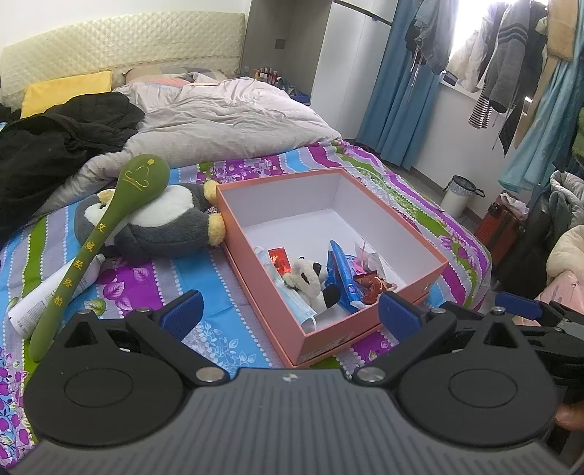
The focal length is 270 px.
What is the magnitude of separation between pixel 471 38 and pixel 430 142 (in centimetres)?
118.6

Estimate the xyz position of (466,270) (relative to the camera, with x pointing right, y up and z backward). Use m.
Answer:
(0.465, -0.109, -0.613)

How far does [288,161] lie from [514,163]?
1014 mm

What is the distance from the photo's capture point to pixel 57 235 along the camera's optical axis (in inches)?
17.32

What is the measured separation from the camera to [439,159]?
2.116 m

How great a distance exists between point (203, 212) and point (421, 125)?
2175 millimetres

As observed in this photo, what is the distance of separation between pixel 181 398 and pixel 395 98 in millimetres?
2556

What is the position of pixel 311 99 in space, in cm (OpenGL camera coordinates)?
(15.0, 99.4, -192.2)

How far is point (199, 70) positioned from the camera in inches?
61.12

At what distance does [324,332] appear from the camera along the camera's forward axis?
0.304m

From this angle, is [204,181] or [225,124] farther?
[225,124]

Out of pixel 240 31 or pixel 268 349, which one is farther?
pixel 240 31

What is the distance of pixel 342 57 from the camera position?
1796 millimetres

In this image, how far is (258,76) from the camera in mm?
1867

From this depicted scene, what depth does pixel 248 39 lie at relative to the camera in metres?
1.697

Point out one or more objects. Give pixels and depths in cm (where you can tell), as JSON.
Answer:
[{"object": "open orange box", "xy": [369, 330], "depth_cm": 40.1}, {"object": "yellow pillow", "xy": [66, 89]}, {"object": "red wrapper", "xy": [279, 257], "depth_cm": 51.4}, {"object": "grey-and-white penguin plush", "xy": [164, 226], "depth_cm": 43.0}, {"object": "green massage stick", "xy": [99, 237], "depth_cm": 37.5}, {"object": "blue packet", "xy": [341, 272], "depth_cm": 45.3}]

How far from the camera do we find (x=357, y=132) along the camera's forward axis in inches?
98.66

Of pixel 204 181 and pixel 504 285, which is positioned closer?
pixel 204 181
